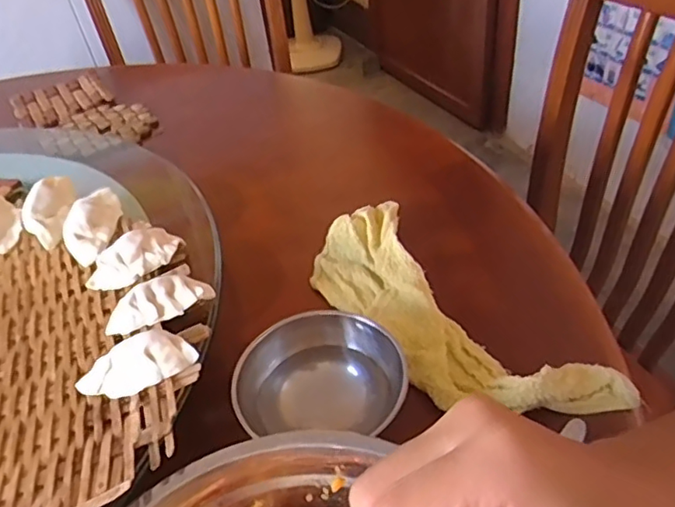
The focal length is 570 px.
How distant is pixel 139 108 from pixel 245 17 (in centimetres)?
66.9

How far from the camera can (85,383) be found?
0.36 m

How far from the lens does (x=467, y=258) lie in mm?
519

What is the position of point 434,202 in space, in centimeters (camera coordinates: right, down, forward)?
(9.9, -5.2, 58.5)

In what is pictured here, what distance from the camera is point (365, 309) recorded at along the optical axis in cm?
47.3

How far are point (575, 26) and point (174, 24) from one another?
867 mm

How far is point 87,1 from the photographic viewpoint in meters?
1.17

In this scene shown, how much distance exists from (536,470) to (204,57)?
1302mm

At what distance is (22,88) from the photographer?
91.6 cm

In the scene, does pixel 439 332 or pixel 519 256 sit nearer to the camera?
pixel 439 332

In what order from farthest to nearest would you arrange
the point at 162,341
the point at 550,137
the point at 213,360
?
the point at 550,137
the point at 213,360
the point at 162,341

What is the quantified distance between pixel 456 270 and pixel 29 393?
0.35 metres

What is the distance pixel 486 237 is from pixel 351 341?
196 millimetres

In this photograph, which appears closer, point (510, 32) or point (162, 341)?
point (162, 341)

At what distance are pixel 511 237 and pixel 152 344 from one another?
1.077ft

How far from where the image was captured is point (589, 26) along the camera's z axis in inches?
29.52

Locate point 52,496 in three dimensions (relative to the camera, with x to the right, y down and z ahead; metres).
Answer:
(-0.147, 0.126, 0.295)

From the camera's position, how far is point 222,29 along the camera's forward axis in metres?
1.29

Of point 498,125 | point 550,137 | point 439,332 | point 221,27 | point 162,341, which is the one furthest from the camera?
point 498,125

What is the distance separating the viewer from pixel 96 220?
48.7 centimetres

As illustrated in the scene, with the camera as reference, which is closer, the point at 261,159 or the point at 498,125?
the point at 261,159

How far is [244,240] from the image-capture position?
0.58m

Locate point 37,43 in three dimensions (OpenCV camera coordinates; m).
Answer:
(-0.642, -0.449, 1.223)
